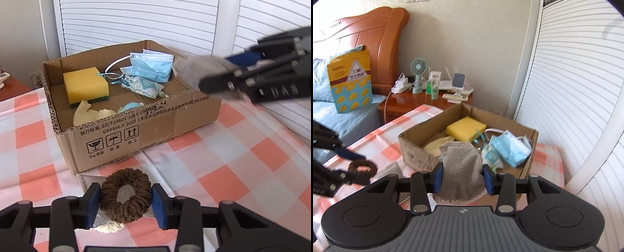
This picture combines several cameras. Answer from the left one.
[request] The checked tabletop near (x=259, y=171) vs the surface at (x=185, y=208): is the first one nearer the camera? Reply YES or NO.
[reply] NO.
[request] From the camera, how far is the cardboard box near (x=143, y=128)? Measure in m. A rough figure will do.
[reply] Close to 0.27 metres.
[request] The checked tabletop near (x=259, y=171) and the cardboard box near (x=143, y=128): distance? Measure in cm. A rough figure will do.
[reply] I'd say 18 centimetres.
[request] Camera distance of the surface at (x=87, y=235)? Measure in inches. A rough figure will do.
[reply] About 8 inches from the camera.
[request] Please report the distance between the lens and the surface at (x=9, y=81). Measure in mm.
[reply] About 574 millimetres.
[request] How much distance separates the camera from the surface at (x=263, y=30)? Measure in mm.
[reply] Its depth is about 400 millimetres.
